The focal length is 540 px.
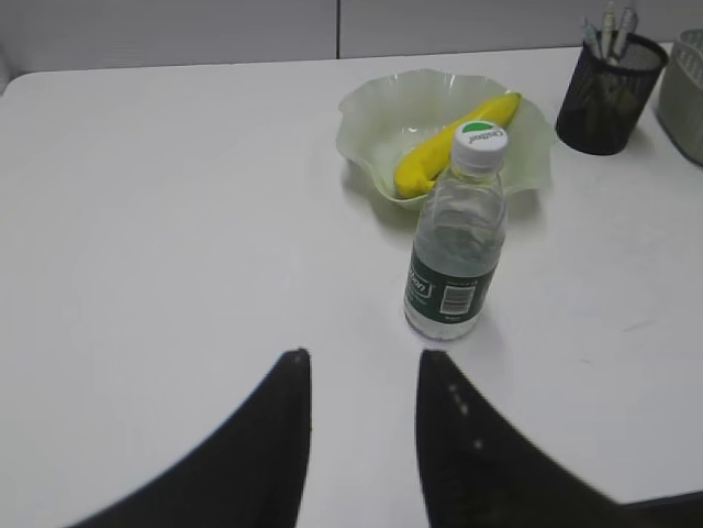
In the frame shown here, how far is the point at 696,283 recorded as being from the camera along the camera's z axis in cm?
45.7

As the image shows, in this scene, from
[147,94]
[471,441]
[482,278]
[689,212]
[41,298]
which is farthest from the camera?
[147,94]

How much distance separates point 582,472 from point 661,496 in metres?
0.048

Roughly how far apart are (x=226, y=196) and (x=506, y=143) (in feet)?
0.941

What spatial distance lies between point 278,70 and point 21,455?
1.616 ft

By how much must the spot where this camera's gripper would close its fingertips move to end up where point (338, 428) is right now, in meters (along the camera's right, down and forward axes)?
(-0.011, 0.086, 0.239)

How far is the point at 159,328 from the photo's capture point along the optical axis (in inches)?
16.03

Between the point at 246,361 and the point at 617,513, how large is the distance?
349 millimetres

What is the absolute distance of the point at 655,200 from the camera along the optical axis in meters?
0.528

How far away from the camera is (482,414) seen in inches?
3.53

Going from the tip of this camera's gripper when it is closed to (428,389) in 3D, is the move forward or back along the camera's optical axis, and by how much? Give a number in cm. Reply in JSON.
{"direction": "back", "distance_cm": 1.8}

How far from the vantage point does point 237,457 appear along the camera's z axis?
77 mm

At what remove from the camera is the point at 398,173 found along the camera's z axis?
0.486 metres

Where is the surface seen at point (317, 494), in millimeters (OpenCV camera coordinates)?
(-20, 152, 330)

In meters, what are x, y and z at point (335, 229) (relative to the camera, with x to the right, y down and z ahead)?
(-0.014, -0.014, 0.486)

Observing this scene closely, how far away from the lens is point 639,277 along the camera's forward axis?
45.9 centimetres

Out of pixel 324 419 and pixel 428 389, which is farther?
pixel 324 419

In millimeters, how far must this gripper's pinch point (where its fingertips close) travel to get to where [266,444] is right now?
43

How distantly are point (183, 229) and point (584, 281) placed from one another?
34.7 centimetres

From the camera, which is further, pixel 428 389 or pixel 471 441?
pixel 428 389

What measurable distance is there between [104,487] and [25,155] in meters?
0.360

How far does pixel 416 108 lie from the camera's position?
579 mm

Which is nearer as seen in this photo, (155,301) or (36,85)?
(155,301)

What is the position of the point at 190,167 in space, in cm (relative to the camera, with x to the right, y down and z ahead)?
(-16.0, -7.6, 53.7)

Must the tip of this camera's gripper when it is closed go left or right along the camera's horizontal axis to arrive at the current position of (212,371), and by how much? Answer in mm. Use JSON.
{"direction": "left", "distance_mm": 101}

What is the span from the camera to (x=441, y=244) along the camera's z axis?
1.131 ft

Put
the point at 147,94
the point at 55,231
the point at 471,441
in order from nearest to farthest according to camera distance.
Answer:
the point at 471,441, the point at 55,231, the point at 147,94
